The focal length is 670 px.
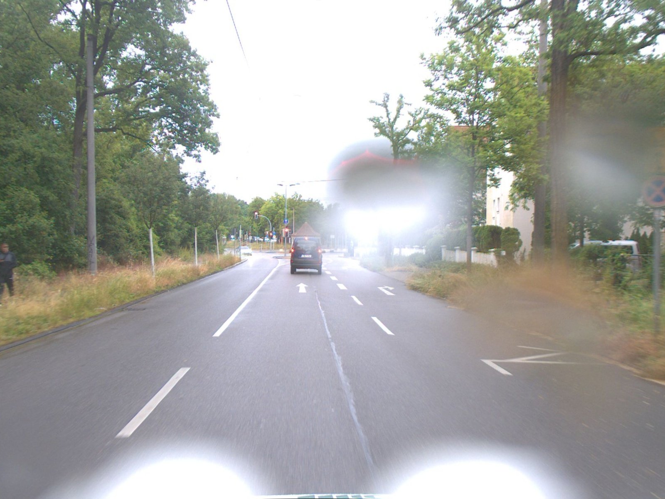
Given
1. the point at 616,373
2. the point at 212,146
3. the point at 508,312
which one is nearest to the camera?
the point at 616,373

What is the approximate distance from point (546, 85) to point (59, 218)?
24.5 m

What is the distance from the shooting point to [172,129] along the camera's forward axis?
3723 centimetres

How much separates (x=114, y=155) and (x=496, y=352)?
174ft

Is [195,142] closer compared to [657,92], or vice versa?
[657,92]

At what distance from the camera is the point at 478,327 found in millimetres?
13963

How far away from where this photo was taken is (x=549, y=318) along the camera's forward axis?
13.0 m

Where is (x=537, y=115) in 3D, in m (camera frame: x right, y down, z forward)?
(6.47, -4.04, 21.37)

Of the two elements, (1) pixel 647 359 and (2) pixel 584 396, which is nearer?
(2) pixel 584 396

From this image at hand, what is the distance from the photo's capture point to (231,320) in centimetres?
1434

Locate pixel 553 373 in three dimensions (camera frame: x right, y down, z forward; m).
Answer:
(2.91, 1.56, 8.92)

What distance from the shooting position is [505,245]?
3449 centimetres

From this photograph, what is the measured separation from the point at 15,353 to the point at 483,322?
31.1 ft

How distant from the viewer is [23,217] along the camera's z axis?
2626cm

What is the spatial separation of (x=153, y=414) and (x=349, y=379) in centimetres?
260

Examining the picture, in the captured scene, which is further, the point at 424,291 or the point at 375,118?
the point at 375,118

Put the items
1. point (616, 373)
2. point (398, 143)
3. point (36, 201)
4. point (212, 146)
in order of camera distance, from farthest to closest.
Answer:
point (398, 143) → point (212, 146) → point (36, 201) → point (616, 373)

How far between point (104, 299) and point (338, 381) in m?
11.2

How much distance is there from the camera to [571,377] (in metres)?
8.68

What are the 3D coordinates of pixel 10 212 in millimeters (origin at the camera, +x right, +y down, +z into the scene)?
(-12819, -1401, 26394)

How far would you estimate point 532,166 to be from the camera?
882 inches

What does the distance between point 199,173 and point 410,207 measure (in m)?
13.8

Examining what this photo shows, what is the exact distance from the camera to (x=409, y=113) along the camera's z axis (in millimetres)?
45481
